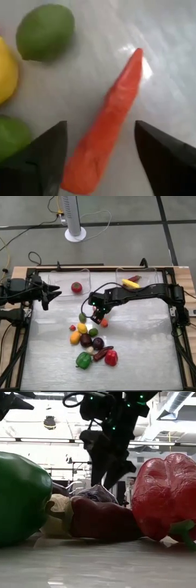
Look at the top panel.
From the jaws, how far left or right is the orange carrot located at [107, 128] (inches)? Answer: right by 0.4 inches
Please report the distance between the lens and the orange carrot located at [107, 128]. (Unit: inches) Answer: approx. 6.0 inches
